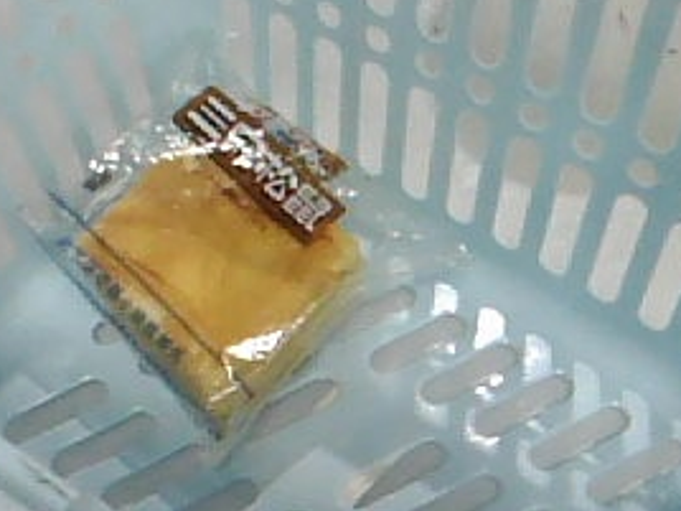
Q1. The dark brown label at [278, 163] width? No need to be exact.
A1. approximately 1 inch

